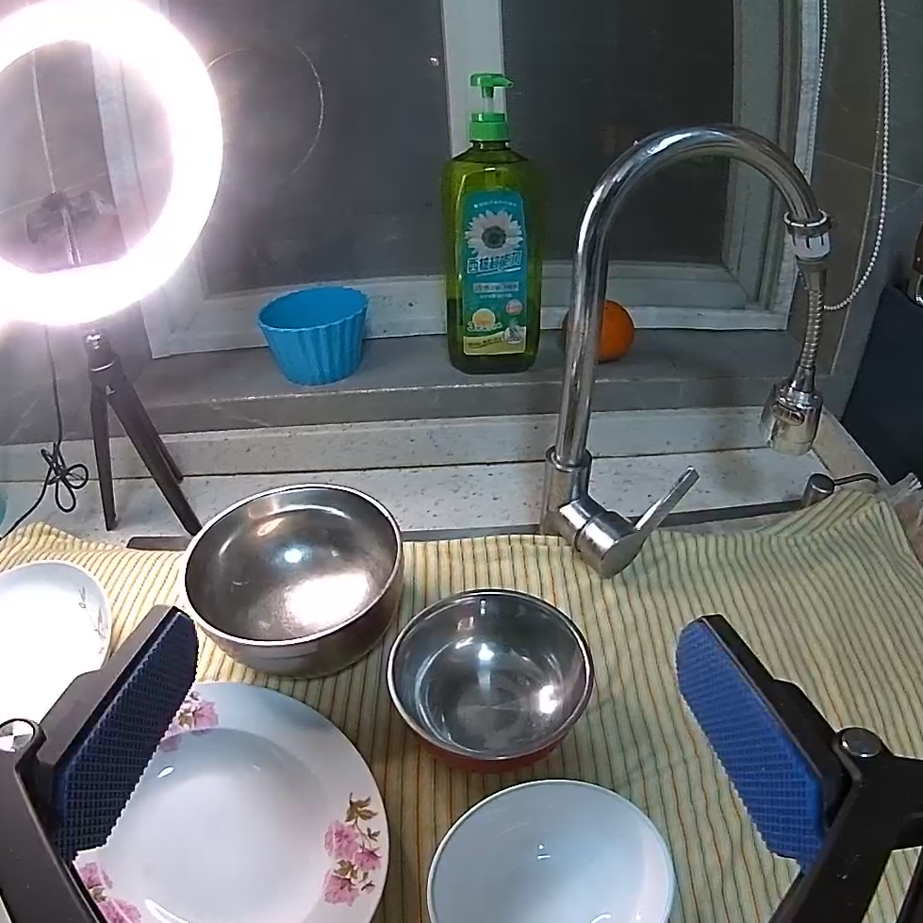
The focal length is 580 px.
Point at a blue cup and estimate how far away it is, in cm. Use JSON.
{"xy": [322, 344], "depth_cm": 53.0}
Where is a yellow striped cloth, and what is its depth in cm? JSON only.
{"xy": [831, 595], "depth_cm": 36.0}
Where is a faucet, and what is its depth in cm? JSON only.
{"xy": [600, 535], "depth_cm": 39.8}
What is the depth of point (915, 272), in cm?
40.6
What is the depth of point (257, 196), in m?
0.564
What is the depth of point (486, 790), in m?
0.287
